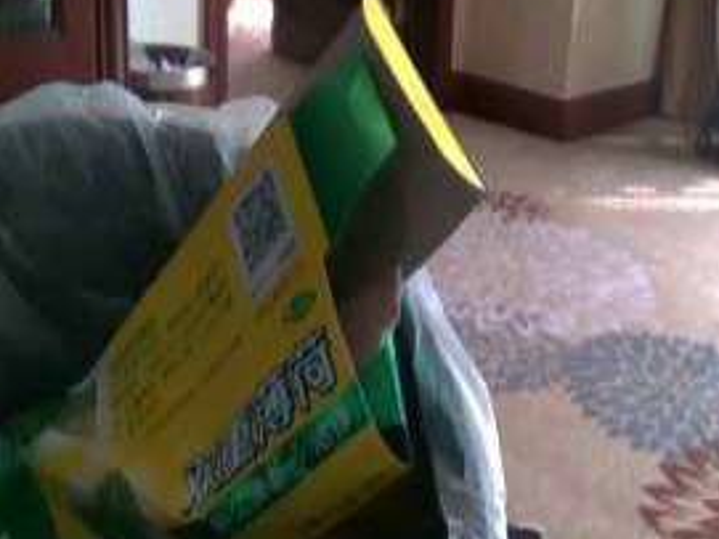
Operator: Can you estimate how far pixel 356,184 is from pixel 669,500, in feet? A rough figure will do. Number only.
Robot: 3
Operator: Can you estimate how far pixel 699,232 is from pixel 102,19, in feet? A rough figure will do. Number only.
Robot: 4
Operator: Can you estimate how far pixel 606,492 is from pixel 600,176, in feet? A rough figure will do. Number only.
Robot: 4
